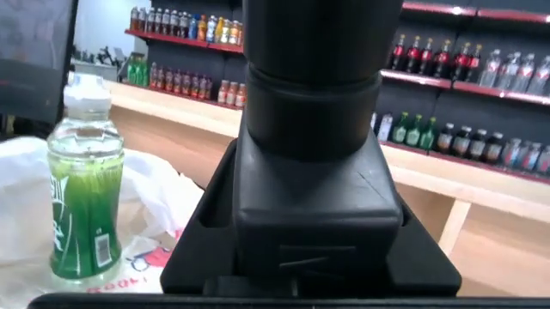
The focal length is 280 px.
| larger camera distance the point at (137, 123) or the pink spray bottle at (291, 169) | No pink spray bottle in this image. |
| Distance (the point at (113, 144), the point at (427, 63)) | 180.6 centimeters. |
| the point at (177, 273) camera range | 6.4 centimeters. |
